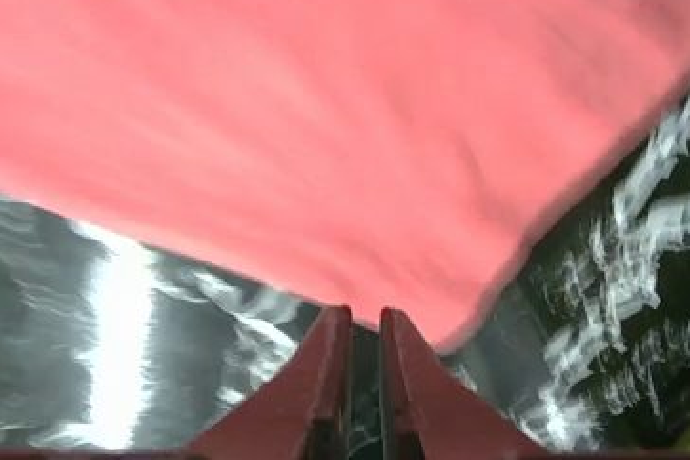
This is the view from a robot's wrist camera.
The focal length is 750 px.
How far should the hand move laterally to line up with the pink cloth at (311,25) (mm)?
13 millimeters left, more or less.

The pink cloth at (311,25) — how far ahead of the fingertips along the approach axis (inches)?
3.3 inches from the fingertips.

